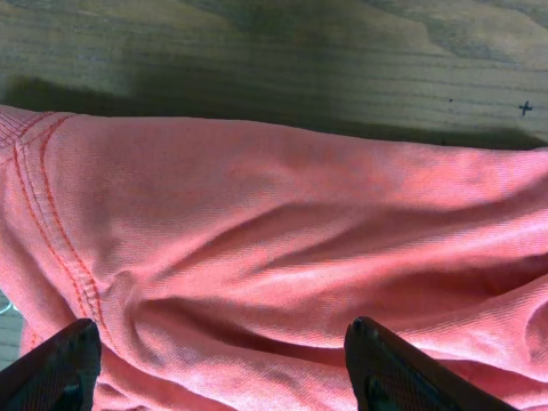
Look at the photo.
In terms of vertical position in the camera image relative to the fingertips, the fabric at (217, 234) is further up.
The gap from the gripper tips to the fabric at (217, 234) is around 2.0 inches.
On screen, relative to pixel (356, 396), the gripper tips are higher.
